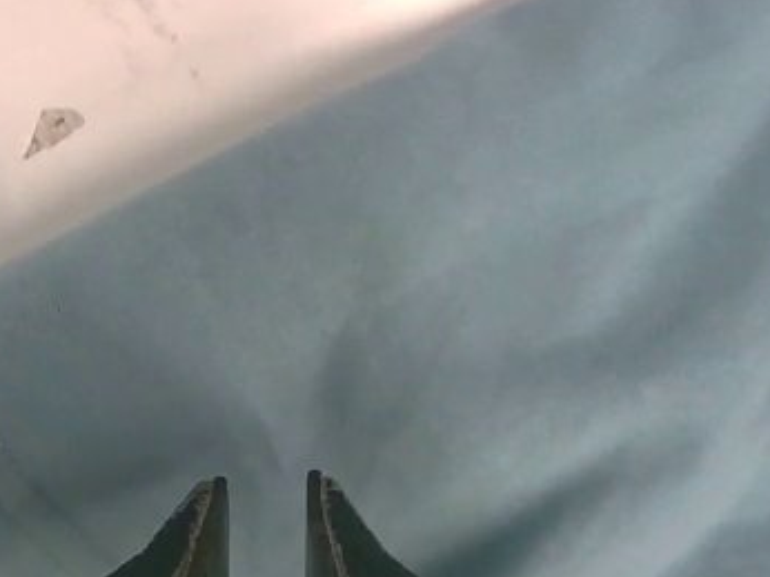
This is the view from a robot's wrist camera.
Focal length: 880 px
You're trying to reach the cloth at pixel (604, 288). Move left or right?

Easy: right.

How much further along its pointing direction must the tool tip go to reach the level of the cloth?

0.038 m.

